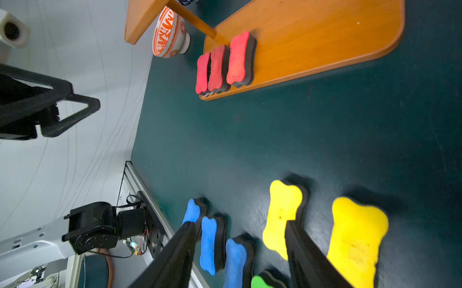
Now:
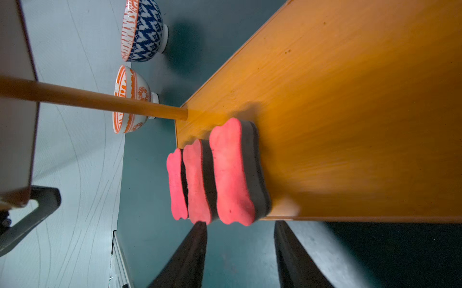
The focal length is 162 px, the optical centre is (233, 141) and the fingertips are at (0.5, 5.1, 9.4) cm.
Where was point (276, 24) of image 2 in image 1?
out of view
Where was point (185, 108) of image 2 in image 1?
[215, 30]
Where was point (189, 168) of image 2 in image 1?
[213, 61]
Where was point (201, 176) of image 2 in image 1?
[221, 63]
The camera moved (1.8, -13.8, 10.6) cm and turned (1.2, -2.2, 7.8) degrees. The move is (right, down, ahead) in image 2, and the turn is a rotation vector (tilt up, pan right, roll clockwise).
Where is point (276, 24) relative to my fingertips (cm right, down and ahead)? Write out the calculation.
In image 1: out of view, so can't triangulate
Depth: about 12.7 cm
Right of the camera: about 3.3 cm
Down from the camera: about -8.6 cm
Offset = (right, down, depth) - fingertips = (3.3, -8.6, 12.7) - (0.5, 5.1, 9.4) = (2.8, -13.7, 3.3) cm
Between the fingers? no
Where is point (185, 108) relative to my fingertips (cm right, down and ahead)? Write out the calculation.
In image 1: (215, 30)
Lens distortion: small, but non-square pixels can throw off triangulation
Depth: about 21.0 cm
Right of the camera: about -6.2 cm
Down from the camera: about -4.0 cm
Offset = (right, down, depth) - fingertips = (-6.2, -4.0, 21.0) - (0.5, 5.1, 9.4) = (-6.7, -9.1, 11.6) cm
Between the fingers? no
